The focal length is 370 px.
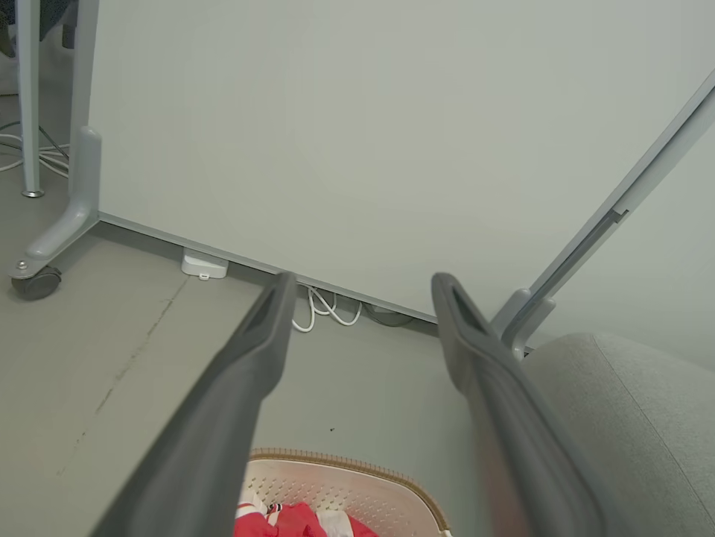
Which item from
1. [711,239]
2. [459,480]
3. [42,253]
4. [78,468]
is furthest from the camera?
[711,239]

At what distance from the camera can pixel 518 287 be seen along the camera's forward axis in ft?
2.779

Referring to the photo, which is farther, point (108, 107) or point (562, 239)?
point (562, 239)

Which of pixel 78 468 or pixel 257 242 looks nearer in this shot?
pixel 78 468

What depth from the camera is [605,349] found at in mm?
562

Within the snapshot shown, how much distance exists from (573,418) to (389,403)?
0.338m

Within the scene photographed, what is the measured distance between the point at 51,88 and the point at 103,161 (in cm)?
79.6

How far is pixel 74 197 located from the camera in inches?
26.62

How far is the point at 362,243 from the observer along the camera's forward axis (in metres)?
0.767

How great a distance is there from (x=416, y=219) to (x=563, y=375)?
1.257 ft

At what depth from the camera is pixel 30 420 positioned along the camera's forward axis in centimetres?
48.5

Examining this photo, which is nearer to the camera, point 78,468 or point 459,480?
point 78,468

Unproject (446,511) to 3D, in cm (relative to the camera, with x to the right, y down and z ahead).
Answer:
(15.0, 40.8, 60.7)

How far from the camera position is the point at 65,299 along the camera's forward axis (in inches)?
25.04

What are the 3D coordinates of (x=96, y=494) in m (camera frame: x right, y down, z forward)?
(-0.321, 0.278, 0.455)

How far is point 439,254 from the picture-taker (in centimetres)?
78.8

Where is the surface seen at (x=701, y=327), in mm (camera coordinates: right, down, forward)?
(941, 162, 919)

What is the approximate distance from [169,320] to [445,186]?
0.577m

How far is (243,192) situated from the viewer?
27.45 inches

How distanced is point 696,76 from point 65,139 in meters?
1.423

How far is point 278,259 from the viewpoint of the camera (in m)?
0.789

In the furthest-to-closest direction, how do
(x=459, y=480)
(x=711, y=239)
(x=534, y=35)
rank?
(x=711, y=239) → (x=459, y=480) → (x=534, y=35)

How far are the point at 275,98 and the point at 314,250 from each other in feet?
1.004
